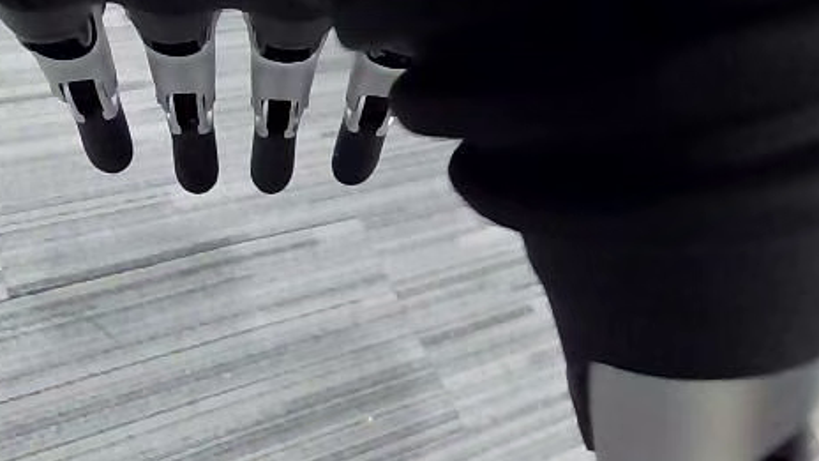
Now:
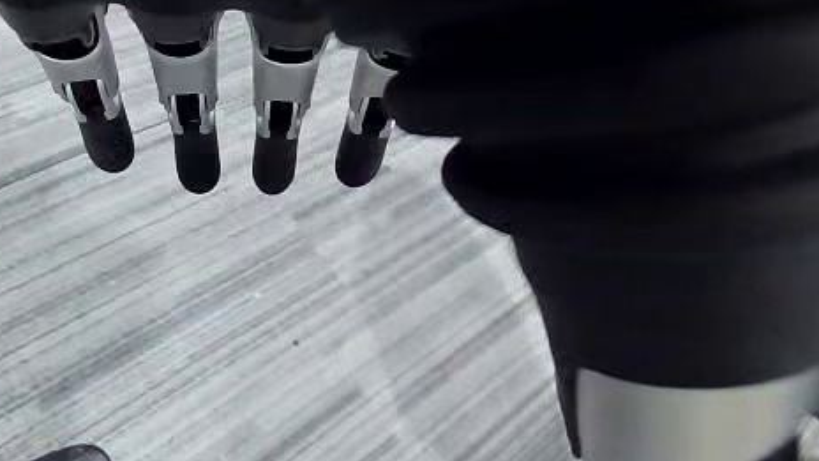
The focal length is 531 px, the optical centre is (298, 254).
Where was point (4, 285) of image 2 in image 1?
[129, 357]
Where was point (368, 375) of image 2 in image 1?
out of view
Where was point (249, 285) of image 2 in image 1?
[362, 403]
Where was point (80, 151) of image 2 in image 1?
[222, 239]
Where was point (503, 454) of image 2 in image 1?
out of view
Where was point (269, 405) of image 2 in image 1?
out of view
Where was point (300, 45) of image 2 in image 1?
on the gripper
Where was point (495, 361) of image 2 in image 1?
out of view
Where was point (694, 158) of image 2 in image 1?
on the gripper
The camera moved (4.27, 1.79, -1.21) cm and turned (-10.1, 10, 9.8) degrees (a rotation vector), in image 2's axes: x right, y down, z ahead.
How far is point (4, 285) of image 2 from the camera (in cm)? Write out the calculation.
In image 1: (129, 357)
Lens distortion: small
With the camera's turn undone = (129, 357) rotated by (10.1, -10, -9.8) degrees = (39, 303)
Parallax in x = 39 - 4 = 35 px
Pixels from centre = 39 - 298 = -259 px
Depth = (focal length × move right - pixels from centre × move ahead) / parallax = (531 × 4.27 - (-259) × (-1.21)) / 35 = (2267.37 - 313.39) / 35 = 1953.98 / 35 = 55.8 cm
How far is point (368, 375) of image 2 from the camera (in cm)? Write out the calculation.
In image 1: out of view, so can't triangulate
Depth by eye ≈ 64.0 cm
